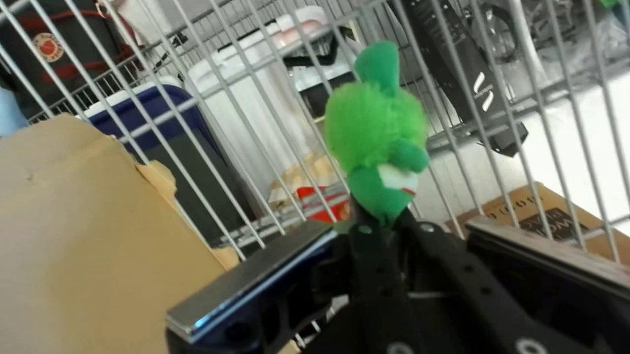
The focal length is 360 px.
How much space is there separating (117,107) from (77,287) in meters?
0.54

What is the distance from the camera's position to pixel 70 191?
223 millimetres

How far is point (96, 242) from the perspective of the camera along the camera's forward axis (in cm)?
22.1

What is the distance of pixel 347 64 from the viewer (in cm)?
57.0

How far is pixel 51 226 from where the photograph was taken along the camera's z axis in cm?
20.7

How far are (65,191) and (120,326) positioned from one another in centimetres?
8.9

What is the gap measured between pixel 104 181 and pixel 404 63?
781 millimetres

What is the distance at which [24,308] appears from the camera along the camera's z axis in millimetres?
180

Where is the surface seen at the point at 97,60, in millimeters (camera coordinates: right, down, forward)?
(-540, -293, 894)

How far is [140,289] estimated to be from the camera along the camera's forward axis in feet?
0.74

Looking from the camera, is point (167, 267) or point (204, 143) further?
point (204, 143)

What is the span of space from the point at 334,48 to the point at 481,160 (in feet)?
2.06

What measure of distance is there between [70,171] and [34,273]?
6.7 cm

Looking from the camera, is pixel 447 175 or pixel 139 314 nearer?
pixel 139 314

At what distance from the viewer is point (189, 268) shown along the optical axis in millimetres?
263

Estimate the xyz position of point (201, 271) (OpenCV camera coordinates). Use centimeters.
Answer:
(-8.5, 7.0, 27.0)

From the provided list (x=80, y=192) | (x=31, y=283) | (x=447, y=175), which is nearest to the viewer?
(x=31, y=283)

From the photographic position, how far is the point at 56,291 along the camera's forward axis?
19.3cm

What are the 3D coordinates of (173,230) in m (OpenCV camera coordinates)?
(-0.106, 0.039, 0.268)

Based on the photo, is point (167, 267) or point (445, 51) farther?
point (445, 51)

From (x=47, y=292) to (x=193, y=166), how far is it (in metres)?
0.48

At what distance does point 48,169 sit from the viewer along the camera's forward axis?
0.22 meters

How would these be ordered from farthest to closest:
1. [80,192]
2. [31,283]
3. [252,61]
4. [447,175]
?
[447,175]
[252,61]
[80,192]
[31,283]
